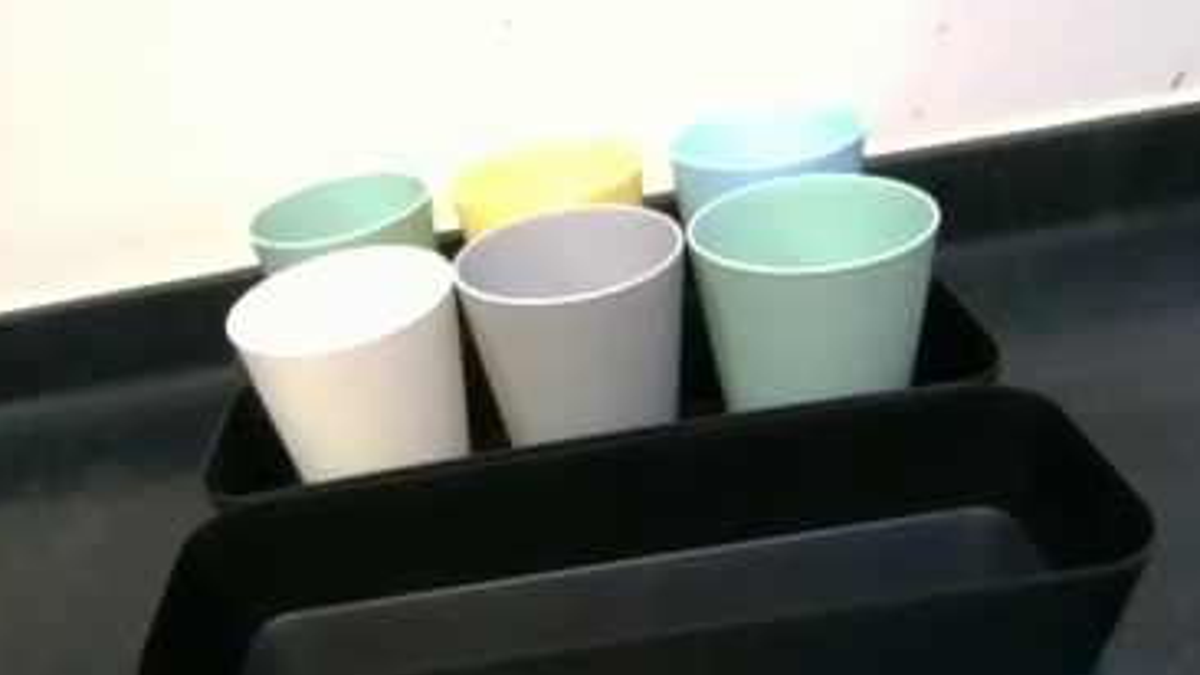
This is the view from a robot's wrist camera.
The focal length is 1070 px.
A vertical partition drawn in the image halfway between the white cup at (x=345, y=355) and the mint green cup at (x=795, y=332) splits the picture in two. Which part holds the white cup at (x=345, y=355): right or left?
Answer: left
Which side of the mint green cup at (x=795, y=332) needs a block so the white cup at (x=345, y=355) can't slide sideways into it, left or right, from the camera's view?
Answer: left
